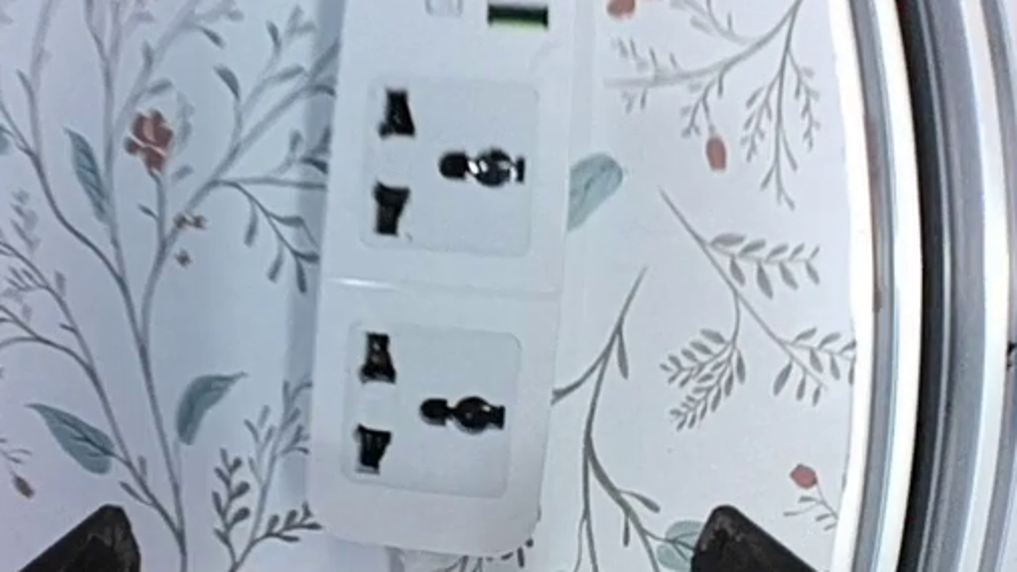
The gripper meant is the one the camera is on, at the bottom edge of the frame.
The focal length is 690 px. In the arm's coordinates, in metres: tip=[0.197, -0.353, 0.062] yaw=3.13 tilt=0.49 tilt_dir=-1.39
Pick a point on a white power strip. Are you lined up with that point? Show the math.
White power strip: at (442, 293)
Going straight down, the gripper lands at: (437, 469)
Offset right in the image ≈ 0.001 m
Offset up in the image ≈ 0.037 m
Image right, in the arm's axes = (cos(yaw), sin(yaw)) = (cos(3.13), sin(3.13)) = (-1.000, 0.012)
Image up, in the arm's axes = (-sin(yaw), cos(yaw)) = (-0.012, -1.000)
Move = offset right · image right + offset up · image up = 0.001 · (-1.000, 0.012) + 0.037 · (-0.012, -1.000) = (-0.001, -0.037) m
New position = tip + move = (0.197, -0.353) + (-0.001, -0.037) = (0.196, -0.390) m
Length of the move = √((-0.001)² + (-0.037)²) = 0.037 m
Lined up (within 0.02 m)? 0.037 ≥ 0.02, so no
